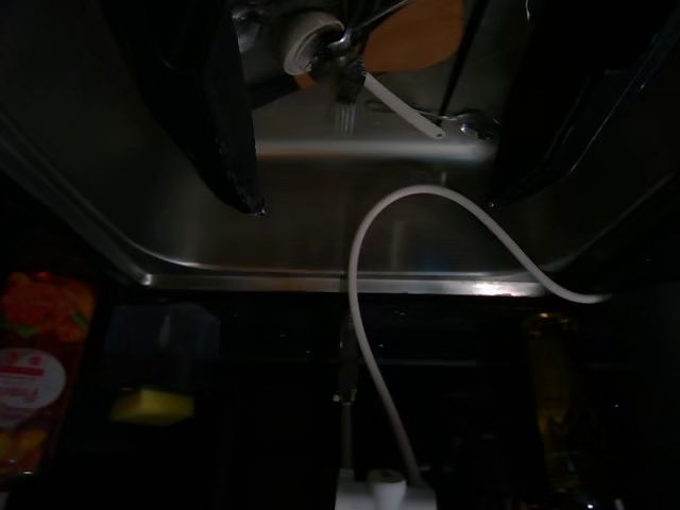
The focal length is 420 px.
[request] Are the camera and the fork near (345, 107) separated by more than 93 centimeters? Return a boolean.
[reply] false
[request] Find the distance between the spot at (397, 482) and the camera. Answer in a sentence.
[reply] The spot at (397, 482) lies at roughly 34 centimeters from the camera.
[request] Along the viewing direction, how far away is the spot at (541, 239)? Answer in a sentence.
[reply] The distance between the lens and the spot at (541, 239) is 48 centimeters.
